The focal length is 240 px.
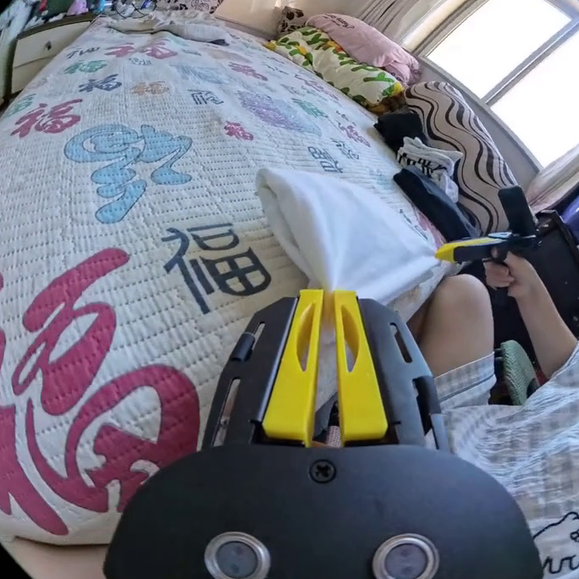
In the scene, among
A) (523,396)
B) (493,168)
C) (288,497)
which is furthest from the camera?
(493,168)

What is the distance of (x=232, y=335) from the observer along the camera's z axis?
0.175 meters

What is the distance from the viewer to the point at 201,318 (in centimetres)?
17.1

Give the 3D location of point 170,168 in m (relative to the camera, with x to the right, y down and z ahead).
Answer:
(-0.144, -0.139, 0.242)

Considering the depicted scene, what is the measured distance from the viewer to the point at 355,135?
0.599 metres

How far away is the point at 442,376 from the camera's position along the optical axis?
14.77 inches

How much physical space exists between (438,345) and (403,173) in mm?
449

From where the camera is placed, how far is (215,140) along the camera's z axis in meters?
0.295

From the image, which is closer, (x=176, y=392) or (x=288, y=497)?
(x=288, y=497)

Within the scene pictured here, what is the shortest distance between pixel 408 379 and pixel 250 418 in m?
0.053

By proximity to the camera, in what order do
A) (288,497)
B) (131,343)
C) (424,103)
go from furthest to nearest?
(424,103) → (131,343) → (288,497)

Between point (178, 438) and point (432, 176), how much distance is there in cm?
92.7

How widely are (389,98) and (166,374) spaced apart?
170.1 cm

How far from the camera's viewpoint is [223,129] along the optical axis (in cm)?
31.0

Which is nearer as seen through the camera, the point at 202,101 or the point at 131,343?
the point at 131,343

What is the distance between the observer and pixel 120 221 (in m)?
0.184

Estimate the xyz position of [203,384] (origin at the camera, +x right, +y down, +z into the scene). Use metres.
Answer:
(-0.059, 0.063, 0.148)

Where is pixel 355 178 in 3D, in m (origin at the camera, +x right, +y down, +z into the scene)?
(0.129, -0.229, 0.440)

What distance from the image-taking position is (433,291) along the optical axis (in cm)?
46.9

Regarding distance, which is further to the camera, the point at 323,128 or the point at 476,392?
the point at 323,128

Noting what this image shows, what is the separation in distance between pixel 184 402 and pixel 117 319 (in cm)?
6.9

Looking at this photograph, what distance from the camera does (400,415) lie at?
0.060 m

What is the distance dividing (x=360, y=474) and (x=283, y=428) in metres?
0.026
